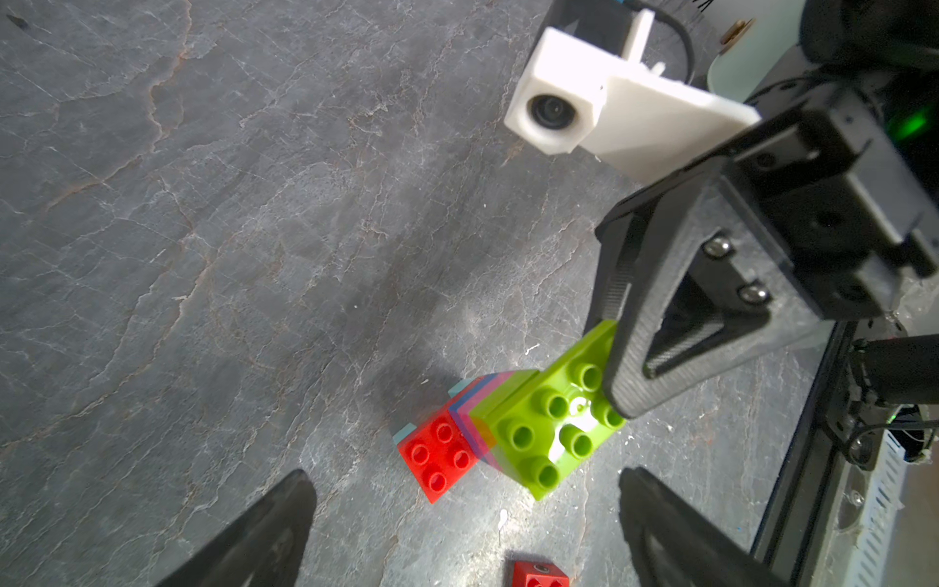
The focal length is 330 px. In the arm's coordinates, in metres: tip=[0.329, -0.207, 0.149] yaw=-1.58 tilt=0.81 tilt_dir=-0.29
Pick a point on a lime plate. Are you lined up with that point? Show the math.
Lime plate: at (548, 431)
Going straight down, the gripper lands at: (422, 446)
Offset right in the picture ≈ 0.034 m
Offset up in the picture ≈ 0.011 m
Picture right, in the arm's axes = (cos(yaw), sin(yaw)) = (cos(-1.58), sin(-1.58)) = (-0.009, -1.000)
Picture up, in the arm's axes = (-sin(yaw), cos(yaw)) = (1.000, -0.009)
Move = offset right * picture right + offset up * picture up = 0.034 * (-0.009, -1.000) + 0.011 * (1.000, -0.009) = (0.011, -0.034) m
Target = tip + move = (0.329, -0.207) + (0.011, -0.034) = (0.340, -0.241) m
Length of the move = sqrt(0.011^2 + (-0.034)^2) = 0.036 m
Lined up (within 0.02 m)? 0.036 >= 0.02, so no
